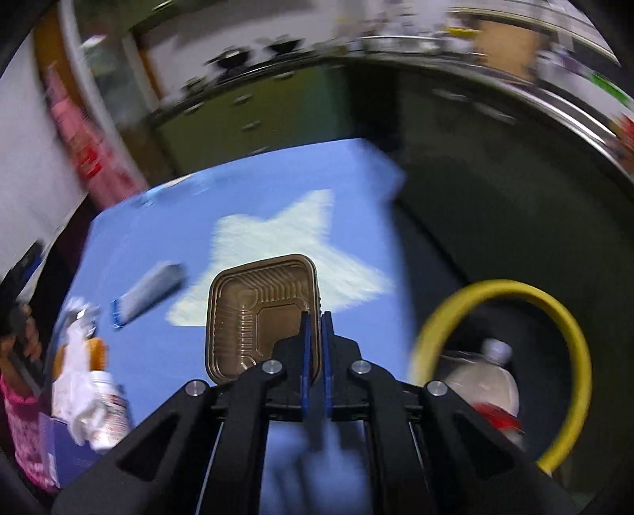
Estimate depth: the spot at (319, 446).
4.9 inches
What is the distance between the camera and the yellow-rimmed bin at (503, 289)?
8.0 inches
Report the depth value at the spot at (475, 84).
15.9 inches
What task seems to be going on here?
Clearing rubbish off a table
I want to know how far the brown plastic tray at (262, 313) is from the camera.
5.8 inches
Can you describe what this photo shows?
A dark two-fingered gripper holds a brown plastic tray over a table covered with a blue cloth that has a pale star on it. A bin with a yellow rim stands to the right, and a few items, including a white bottle, lie on the left of the table. Behind are green kitchen cabinets and a counter with cookware on it.
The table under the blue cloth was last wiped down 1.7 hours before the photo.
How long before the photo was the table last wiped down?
The table was last wiped down 1.7 hours before the photo.
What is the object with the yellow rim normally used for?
Holding rubbish
